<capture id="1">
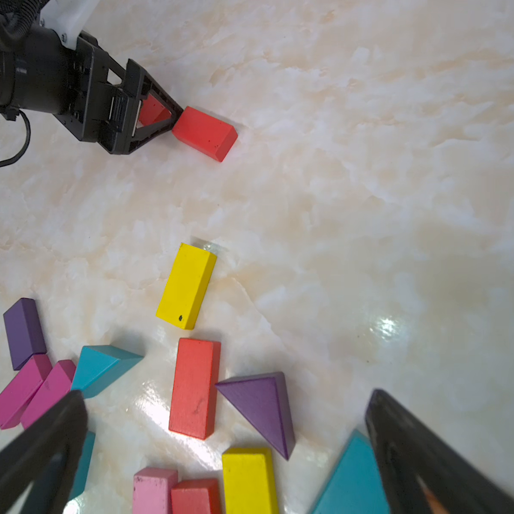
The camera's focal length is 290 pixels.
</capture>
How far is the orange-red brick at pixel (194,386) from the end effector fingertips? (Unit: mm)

Roughly 121 millimetres.

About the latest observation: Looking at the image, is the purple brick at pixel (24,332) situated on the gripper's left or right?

It's left for the purple brick at pixel (24,332).

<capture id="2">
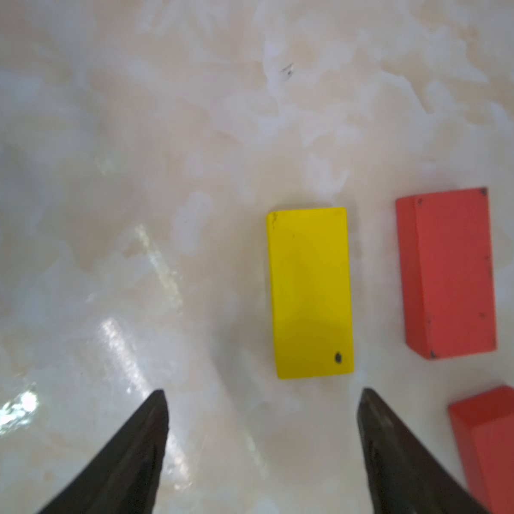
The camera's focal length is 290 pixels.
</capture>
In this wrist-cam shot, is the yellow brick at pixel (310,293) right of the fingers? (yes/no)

Yes.

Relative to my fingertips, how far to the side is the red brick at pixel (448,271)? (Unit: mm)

69 millimetres right to line up with the red brick at pixel (448,271).

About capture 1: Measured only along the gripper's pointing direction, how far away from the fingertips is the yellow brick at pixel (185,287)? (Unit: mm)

130 millimetres along the approach axis.

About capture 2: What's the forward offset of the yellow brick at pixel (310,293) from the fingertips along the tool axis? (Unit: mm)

It's 25 millimetres.

